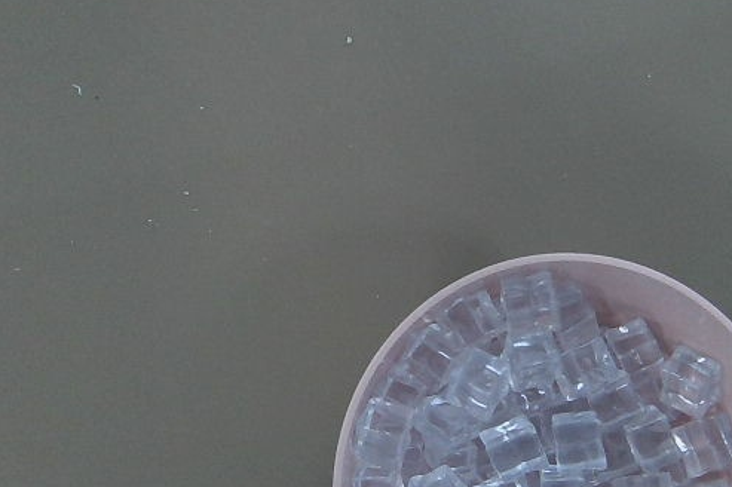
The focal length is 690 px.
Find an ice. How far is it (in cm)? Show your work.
Pixel: (691, 392)
Edges: (678, 409), (704, 355)
Span in the image = sqrt((704 - 678)**2 + (409 - 355)**2) = 60 px
Physical span ~ 2.9 cm
Distance from the camera = focal length * physical span / span in the image = 690 * 2.9 / 60 = 33.4 cm
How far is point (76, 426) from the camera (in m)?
0.369
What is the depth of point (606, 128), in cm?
40.0
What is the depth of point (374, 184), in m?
0.390
